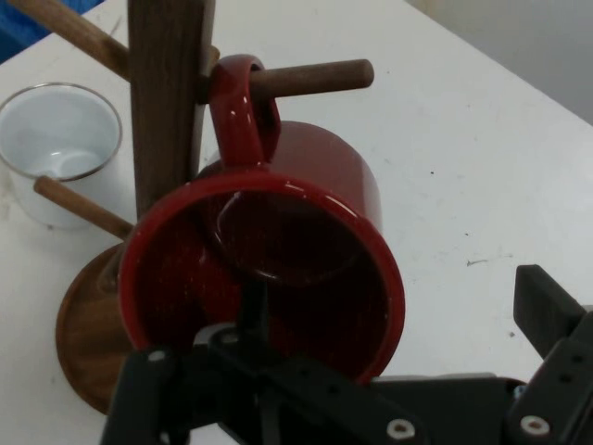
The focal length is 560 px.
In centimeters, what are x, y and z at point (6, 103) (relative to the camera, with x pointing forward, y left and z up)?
(43.3, 22.2, 9.1)

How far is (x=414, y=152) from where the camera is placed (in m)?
0.59

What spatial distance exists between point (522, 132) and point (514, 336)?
25.9 cm

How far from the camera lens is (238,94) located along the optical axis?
19.1 cm

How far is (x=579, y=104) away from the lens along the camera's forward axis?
1.06m

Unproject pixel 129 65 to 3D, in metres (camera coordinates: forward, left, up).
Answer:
(0.194, 0.058, 0.054)

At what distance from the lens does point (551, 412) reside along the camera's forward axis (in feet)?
0.32

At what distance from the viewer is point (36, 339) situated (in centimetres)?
39.1

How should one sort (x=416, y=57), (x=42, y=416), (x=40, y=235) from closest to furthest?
(x=42, y=416), (x=40, y=235), (x=416, y=57)

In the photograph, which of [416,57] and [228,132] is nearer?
[228,132]

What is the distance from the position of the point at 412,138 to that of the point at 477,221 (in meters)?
0.11

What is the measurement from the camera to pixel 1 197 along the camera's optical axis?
44.3cm

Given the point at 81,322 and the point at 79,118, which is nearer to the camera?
the point at 81,322

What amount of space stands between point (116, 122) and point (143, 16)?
0.31 metres

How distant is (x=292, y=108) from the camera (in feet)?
1.91

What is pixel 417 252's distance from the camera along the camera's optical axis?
526 millimetres

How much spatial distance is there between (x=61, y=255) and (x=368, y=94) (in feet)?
1.18

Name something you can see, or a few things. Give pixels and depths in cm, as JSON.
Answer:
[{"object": "white mug", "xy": [57, 147], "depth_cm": 48.8}]
